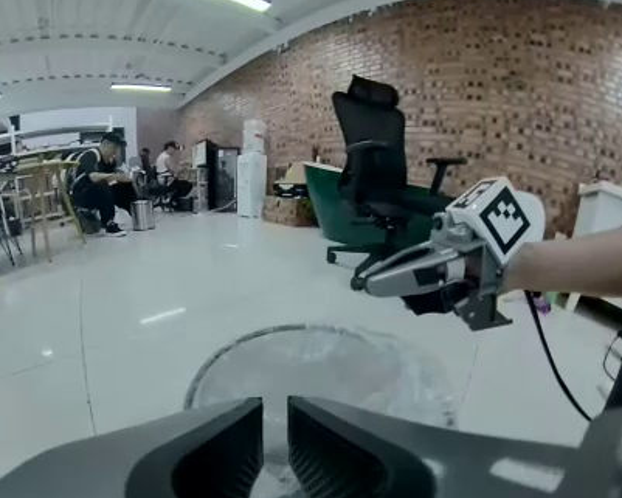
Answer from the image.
Input: Tell me the distance between the camera and pixel (231, 154). Roughly is fine. Tell me briefly.
Output: The camera is separated from pixel (231, 154) by 3.5m.
Input: Estimate the camera's range to pixel (279, 124). Roughly is fine. Tell me briefly.
Output: The depth of pixel (279, 124) is 3.0m.
Input: In this photo, does pixel (366, 235) lie less than 4m from the point the shot was taken from?
Output: Yes
Input: Find the depth of pixel (141, 219). Roughly is fine. Answer in a sentence.
Output: Relative to the camera, pixel (141, 219) sits at a depth of 2.1m.
Input: Distance of pixel (231, 154) relative to pixel (141, 219)? Roughly is fine. Tell me briefly.
Output: From pixel (141, 219) to pixel (231, 154) it is 1.9m.
Input: How much further from the camera does pixel (98, 255) appear to be than pixel (338, 300)? Roughly is fine. Tell me briefly.
Output: With pixel (338, 300) set to zero depth, pixel (98, 255) sits at 0.3m.
Input: i need the depth for pixel (287, 286)
Roughly is fine. Answer in a sentence.
Output: The distance between the camera and pixel (287, 286) comes out to 1.0m.
Input: Calculate the distance from pixel (287, 286) to pixel (279, 124). Roughly is fine. Tell me briefly.
Output: Pixel (287, 286) and pixel (279, 124) sit about 2.7m from each other.
